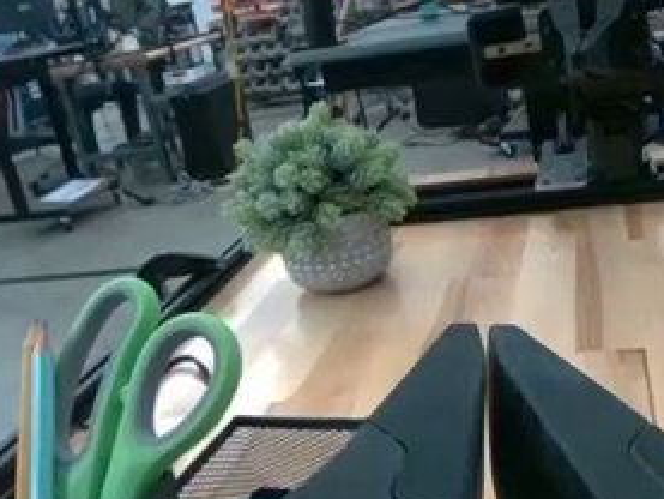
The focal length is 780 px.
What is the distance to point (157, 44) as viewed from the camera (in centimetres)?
415.4

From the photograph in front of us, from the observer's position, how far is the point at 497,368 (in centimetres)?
8.9

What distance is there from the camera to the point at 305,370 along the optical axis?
43.0 centimetres

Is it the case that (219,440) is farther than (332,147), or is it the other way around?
(332,147)

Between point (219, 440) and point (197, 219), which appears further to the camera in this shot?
point (197, 219)

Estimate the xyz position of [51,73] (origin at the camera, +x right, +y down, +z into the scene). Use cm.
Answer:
(-139.0, -88.7, 401.1)

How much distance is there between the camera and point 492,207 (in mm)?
583

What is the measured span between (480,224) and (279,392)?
212 mm

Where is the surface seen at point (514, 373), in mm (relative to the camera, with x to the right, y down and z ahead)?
(21, 14, 86)

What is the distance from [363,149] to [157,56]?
3655 millimetres

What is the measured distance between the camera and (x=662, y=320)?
1.281 feet

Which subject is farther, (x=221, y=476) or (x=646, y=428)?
(x=221, y=476)

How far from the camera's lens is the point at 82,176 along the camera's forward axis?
4.072m

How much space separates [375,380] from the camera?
407mm

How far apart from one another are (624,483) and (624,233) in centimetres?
45.7

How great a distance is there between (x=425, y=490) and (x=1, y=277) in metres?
3.193

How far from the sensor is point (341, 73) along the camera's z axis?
114.8 centimetres

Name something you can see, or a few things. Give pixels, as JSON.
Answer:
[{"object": "pencil", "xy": [37, 418]}]
